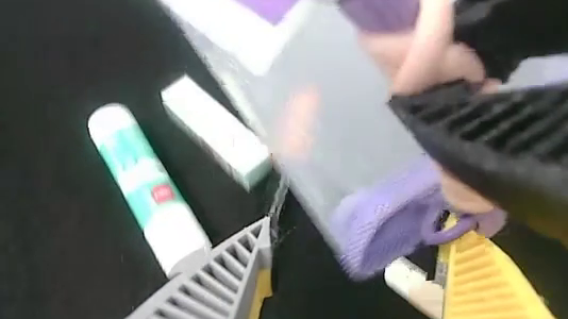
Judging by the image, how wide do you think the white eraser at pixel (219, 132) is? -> About 1.9 cm, judging by the image.
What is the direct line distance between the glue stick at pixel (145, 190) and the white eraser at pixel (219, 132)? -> Just about 4.1 cm.
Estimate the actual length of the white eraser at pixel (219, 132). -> Best guess, 6.4 cm.
